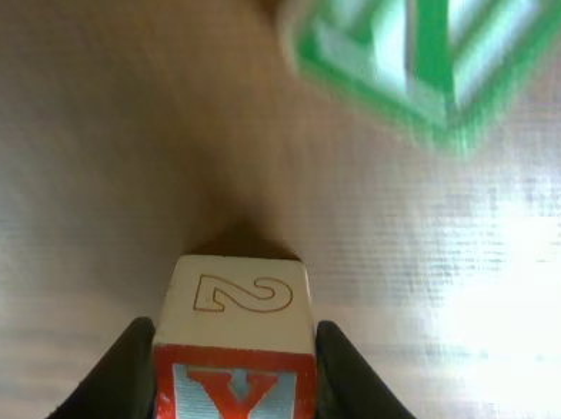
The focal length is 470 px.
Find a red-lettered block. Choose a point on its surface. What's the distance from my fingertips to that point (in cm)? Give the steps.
Where the fingertips would meet: pixel (231, 345), depth ~ 9.5 cm
Red-lettered block: pixel (234, 354), depth ~ 7.9 cm
Forward = object depth - fingertip depth = 7.9 - 9.5 = -1.6 cm
Right of the fingertips ~ 0.1 cm
Down from the fingertips ~ -0.4 cm
Distance = sqrt(forward**2 + right**2 + down**2) = sqrt((-1.6)**2 + 0.1**2 + (-0.4)**2) = 1.7 cm
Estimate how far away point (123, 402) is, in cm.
6.7
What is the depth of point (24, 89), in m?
0.098
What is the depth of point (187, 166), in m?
0.103
